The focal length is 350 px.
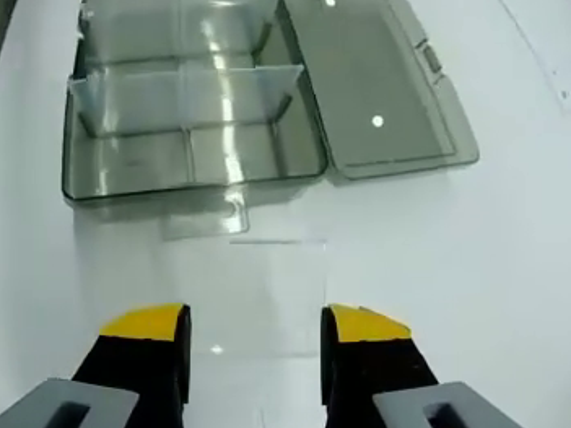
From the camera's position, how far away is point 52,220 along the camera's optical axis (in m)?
0.154

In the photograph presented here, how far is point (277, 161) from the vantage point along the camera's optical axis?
0.193m

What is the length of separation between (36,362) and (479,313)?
27.0cm

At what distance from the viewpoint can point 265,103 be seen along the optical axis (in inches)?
7.13

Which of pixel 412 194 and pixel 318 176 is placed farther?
pixel 412 194

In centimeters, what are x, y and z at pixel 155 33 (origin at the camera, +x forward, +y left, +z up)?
(19.4, 8.6, 11.8)

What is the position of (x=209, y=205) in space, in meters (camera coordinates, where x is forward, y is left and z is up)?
(0.180, 0.040, 0.004)

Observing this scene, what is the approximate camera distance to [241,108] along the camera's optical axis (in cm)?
18.2

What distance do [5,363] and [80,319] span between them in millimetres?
58

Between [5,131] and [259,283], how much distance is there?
0.581ft

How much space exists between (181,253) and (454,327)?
0.176 metres

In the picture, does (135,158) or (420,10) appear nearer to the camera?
(135,158)

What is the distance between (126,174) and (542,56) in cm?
50.3

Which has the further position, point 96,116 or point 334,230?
point 334,230

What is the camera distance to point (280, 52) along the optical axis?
18.2cm

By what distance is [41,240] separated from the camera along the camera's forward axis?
0.149m

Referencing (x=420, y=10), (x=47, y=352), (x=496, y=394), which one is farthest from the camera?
(x=420, y=10)

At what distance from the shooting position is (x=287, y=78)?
0.517 feet

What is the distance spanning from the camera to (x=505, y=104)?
0.272 metres

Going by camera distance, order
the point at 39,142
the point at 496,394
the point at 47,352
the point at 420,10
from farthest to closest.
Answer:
the point at 420,10
the point at 496,394
the point at 39,142
the point at 47,352

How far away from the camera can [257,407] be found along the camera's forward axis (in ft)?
0.525

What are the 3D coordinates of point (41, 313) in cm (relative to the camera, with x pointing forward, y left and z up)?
(14.1, 12.3, -5.8)

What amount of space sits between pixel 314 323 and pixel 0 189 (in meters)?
0.191
